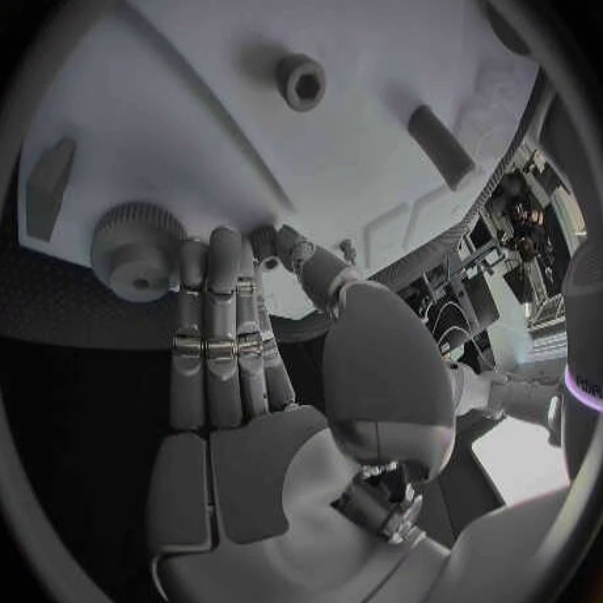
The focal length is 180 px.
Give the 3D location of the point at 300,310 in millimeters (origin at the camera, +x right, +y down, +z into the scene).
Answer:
(-1, 12, 318)

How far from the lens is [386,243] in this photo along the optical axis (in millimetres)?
205

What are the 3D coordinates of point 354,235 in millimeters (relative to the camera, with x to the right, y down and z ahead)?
(54, -54, 172)

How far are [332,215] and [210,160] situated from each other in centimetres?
9.4

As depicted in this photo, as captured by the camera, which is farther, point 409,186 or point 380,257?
point 380,257

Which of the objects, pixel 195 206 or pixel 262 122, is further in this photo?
pixel 195 206

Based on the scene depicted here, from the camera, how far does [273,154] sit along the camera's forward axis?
0.066 m

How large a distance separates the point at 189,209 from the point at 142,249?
0.031 meters

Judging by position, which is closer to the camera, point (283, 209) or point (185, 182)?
point (185, 182)

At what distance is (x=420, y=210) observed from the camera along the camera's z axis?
0.546ft

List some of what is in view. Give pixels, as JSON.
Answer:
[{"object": "round toothed gear", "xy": [136, 248]}, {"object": "grey bar", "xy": [441, 147]}]

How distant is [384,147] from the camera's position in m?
0.083

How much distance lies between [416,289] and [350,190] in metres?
1.461

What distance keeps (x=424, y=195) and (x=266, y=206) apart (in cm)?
16.2

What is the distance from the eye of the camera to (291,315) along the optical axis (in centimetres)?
32.6

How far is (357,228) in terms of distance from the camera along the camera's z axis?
164 mm

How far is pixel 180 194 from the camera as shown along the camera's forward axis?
0.071 meters

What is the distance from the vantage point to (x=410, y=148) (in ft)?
0.292
